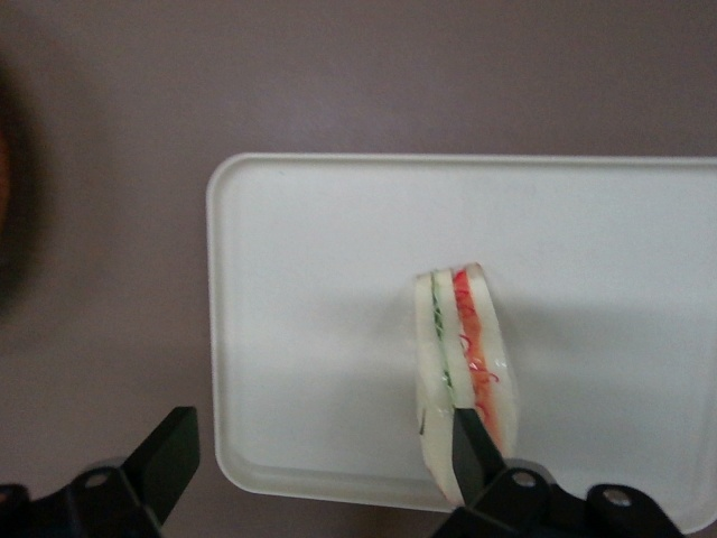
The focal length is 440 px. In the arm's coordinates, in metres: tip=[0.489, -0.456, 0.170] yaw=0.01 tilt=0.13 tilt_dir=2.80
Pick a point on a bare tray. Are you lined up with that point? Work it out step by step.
Bare tray: pixel (314, 280)
Going straight down, the gripper lands at: (372, 317)
Offset right in the picture ≈ -0.044 m
Offset up in the picture ≈ 0.027 m
Picture right, in the arm's axes = (cos(yaw), sin(yaw)) = (cos(0.01), sin(0.01)) = (1.000, 0.010)
Picture up, in the arm's axes = (-sin(yaw), cos(yaw)) = (-0.010, 1.000)
Move = offset right * picture right + offset up * picture up = -0.044 * (1.000, 0.010) + 0.027 * (-0.010, 1.000) = (-0.044, 0.027) m
Goal = tip + move = (0.489, -0.456) + (-0.044, 0.027) = (0.445, -0.429) m
Distance to move = sqrt((-0.044)^2 + 0.027^2) = 0.052 m
Lined up (within 0.02 m)? 0.052 >= 0.02, so no
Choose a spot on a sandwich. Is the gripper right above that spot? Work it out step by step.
Sandwich: pixel (465, 359)
Going straight down, the gripper lands at: (372, 317)
Offset right in the picture ≈ 0.063 m
Offset up in the picture ≈ -0.015 m
Picture right, in the arm's axes = (cos(yaw), sin(yaw)) = (cos(0.01), sin(0.01)) = (1.000, 0.010)
Picture up, in the arm's axes = (-sin(yaw), cos(yaw)) = (-0.010, 1.000)
Move = offset right * picture right + offset up * picture up = 0.063 * (1.000, 0.010) + (-0.015) * (-0.010, 1.000) = (0.063, -0.014) m
Goal = tip + move = (0.489, -0.456) + (0.063, -0.014) = (0.552, -0.470) m
Distance to move = sqrt(0.063^2 + (-0.014)^2) = 0.065 m
Lined up (within 0.02 m)? 0.065 >= 0.02, so no
